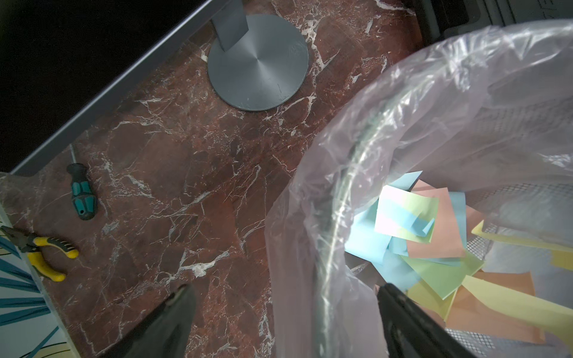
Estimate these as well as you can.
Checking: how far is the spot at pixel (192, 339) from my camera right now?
Looks like 12.5 in.
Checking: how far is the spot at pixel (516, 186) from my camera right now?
Looks like 6.7 in.
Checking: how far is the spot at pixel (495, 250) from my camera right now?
Looks like 8.0 in.
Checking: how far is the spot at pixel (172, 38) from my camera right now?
Looks like 8.1 in.
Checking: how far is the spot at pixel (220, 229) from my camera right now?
Looks like 13.7 in.
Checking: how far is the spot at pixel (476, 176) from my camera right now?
Looks like 7.6 in.
